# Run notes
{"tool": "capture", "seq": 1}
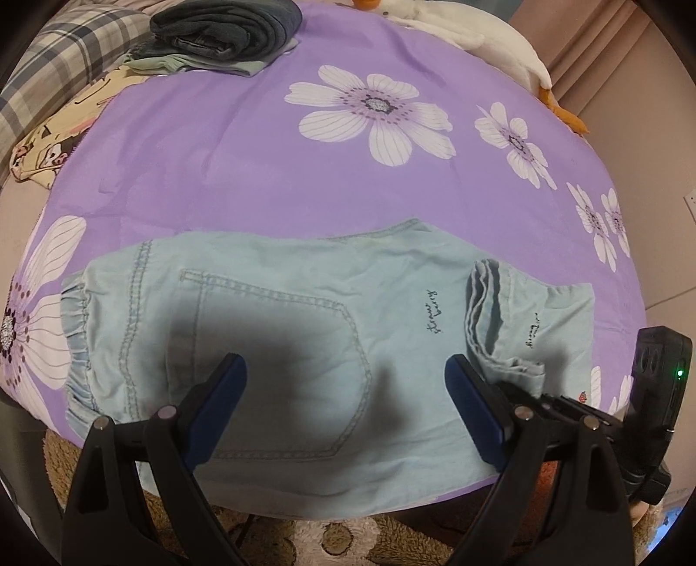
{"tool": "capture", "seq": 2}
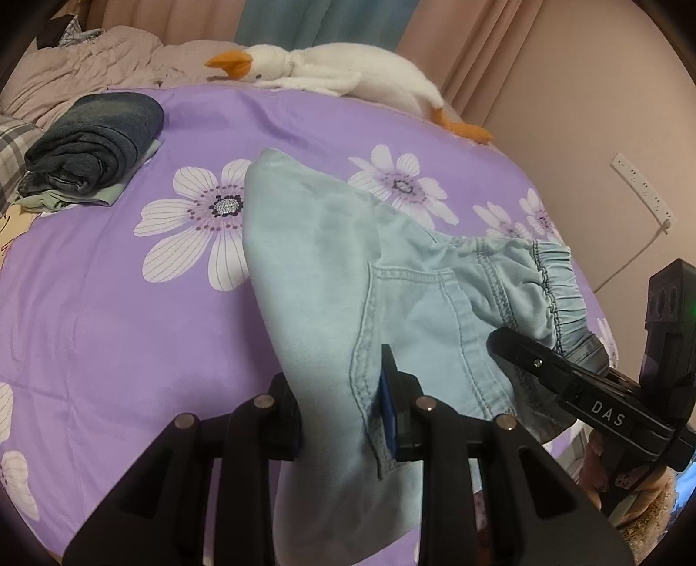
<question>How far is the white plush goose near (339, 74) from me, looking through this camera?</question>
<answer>54.8 cm</answer>
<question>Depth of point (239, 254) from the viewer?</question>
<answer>27.2 cm</answer>
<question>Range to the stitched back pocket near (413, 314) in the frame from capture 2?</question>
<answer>14.8 cm</answer>
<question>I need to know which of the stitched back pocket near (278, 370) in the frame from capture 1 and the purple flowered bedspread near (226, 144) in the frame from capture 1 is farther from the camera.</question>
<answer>The purple flowered bedspread</answer>
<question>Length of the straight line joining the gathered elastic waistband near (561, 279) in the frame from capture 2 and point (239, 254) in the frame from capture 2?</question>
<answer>29.5 cm</answer>
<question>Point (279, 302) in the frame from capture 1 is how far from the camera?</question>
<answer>14.3 cm</answer>
